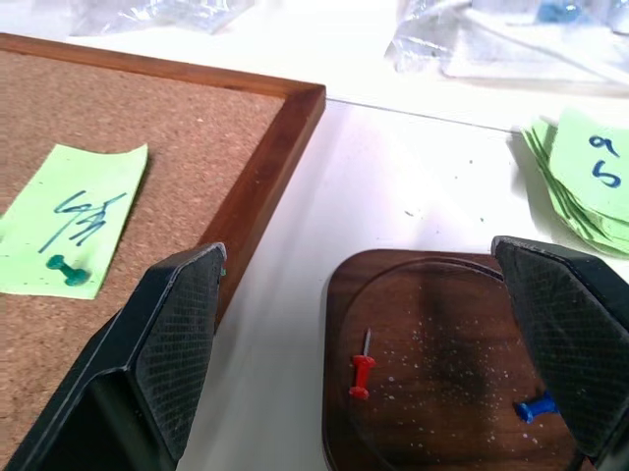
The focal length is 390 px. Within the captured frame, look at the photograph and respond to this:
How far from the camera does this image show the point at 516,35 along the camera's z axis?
23.4 cm

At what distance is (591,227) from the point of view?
0.171 metres

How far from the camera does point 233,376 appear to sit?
5.14 inches

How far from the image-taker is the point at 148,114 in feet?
0.713

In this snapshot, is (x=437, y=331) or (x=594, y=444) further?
(x=437, y=331)

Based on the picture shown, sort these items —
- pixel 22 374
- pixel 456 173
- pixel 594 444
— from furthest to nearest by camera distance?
pixel 456 173, pixel 22 374, pixel 594 444

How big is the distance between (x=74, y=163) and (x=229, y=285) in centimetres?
10.8

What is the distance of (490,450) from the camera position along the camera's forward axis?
11.1 cm

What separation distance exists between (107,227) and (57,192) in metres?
0.036

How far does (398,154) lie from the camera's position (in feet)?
0.692

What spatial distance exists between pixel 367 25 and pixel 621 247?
24.8 centimetres

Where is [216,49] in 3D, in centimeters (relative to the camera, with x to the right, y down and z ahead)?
(-6.8, -13.6, 28.1)

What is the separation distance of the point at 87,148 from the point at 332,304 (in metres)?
0.151

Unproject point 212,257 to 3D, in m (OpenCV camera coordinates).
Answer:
(-0.024, 0.006, 0.096)

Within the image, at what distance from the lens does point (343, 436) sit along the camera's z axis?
114mm

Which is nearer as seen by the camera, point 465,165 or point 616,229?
point 616,229

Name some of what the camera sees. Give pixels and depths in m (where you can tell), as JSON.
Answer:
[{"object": "green pushpin", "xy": [67, 270], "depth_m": 0.147}, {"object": "red pushpin", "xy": [362, 369], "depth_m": 0.125}, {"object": "blue pushpin", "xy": [535, 407]}, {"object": "dark brown tray", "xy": [432, 393], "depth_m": 0.121}]

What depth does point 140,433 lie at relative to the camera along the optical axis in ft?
0.205
